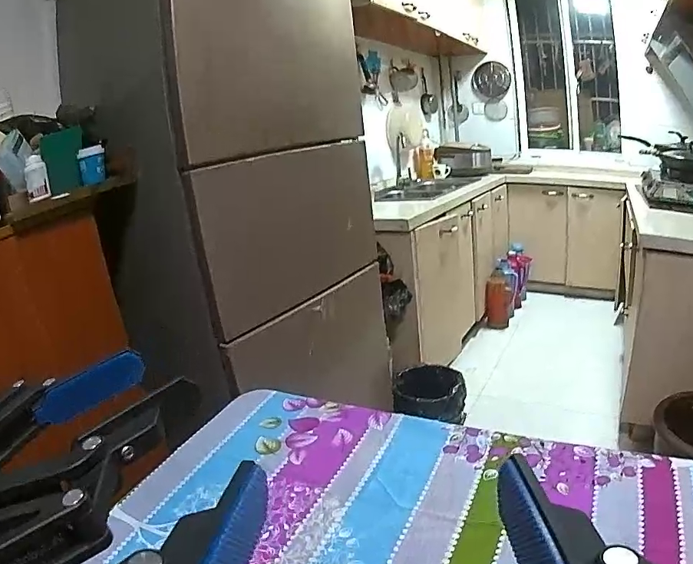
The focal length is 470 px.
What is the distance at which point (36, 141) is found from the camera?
2.659 ft

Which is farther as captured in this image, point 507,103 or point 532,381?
point 507,103

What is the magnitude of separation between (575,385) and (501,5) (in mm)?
2650

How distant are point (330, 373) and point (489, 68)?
2754mm

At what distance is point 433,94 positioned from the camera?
310.2 cm

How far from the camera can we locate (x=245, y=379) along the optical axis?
95.4cm

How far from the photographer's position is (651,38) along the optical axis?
1897 mm

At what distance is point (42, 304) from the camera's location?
0.804 m

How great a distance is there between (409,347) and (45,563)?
179.6 centimetres

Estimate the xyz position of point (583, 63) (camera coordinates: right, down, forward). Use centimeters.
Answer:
(162.7, -163.4, 280.9)

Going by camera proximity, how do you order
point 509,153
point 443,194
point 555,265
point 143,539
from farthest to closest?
point 509,153 > point 555,265 > point 443,194 > point 143,539

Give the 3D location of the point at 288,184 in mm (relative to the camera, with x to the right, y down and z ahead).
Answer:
(-127, -214, 1009)

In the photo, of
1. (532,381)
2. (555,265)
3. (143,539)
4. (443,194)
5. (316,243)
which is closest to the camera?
(143,539)

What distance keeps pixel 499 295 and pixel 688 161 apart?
130.3cm

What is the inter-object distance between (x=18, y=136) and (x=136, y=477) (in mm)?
839

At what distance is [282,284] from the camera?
1022mm

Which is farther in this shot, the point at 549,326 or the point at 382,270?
the point at 549,326

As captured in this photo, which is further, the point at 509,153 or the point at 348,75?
the point at 509,153

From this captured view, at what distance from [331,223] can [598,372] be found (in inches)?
62.17

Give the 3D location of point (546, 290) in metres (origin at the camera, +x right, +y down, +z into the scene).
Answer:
(1.337, 0.031, 2.968)

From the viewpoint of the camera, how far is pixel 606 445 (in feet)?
4.892

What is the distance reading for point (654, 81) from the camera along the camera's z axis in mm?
2451

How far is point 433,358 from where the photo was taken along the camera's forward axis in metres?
1.966
